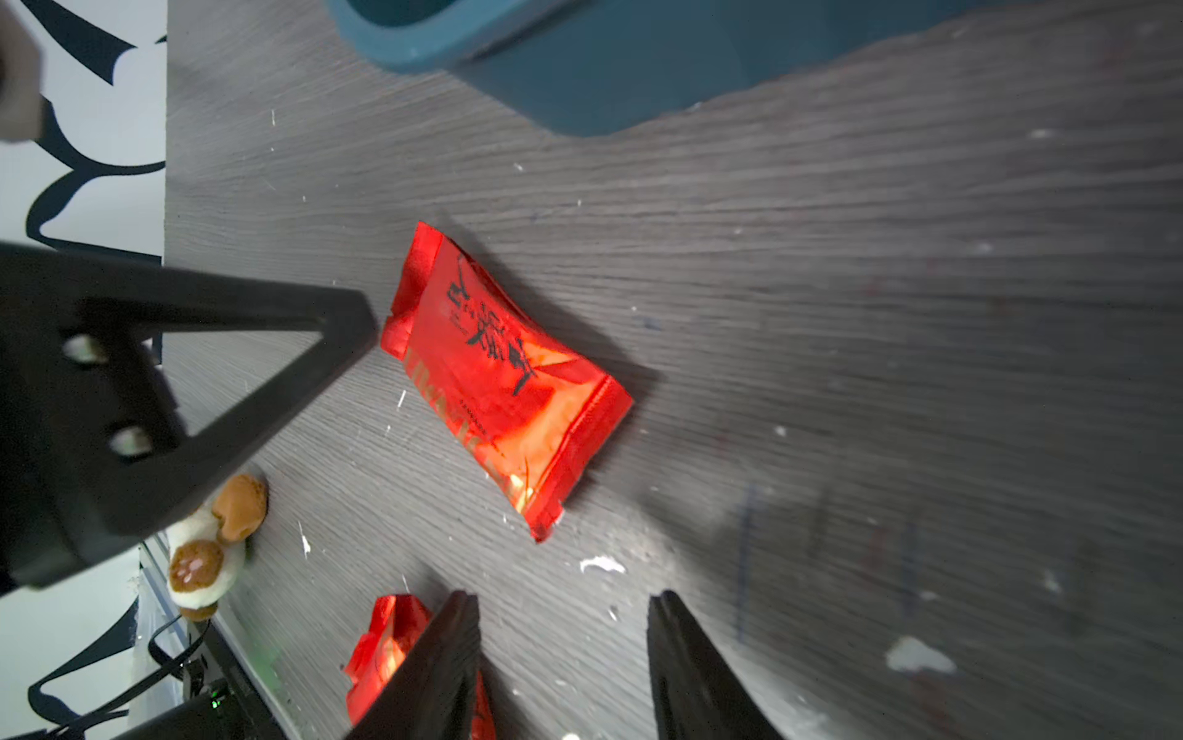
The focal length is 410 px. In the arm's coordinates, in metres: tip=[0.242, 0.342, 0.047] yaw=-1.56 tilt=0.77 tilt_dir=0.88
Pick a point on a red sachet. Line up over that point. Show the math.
Red sachet: at (524, 399)
Where the gripper would land: (641, 560)
Error right in the picture ≈ -0.030 m
Error up in the picture ≈ 0.043 m
Picture right, in the arm's axes = (cos(yaw), sin(yaw)) = (cos(-1.56), sin(-1.56)) = (0.011, -1.000)
Picture up, in the arm's axes = (-sin(yaw), cos(yaw)) = (1.000, 0.011)
Move = error right × picture right + error up × picture up = -0.030 × (0.011, -1.000) + 0.043 × (1.000, 0.011) = (0.043, 0.030) m
New position = tip + move = (0.242, 0.342) + (0.043, 0.030) = (0.285, 0.372) m
Length of the move = √(0.043² + 0.030²) = 0.052 m
Already lined up (within 0.02 m)? 0.052 ≥ 0.02, so no
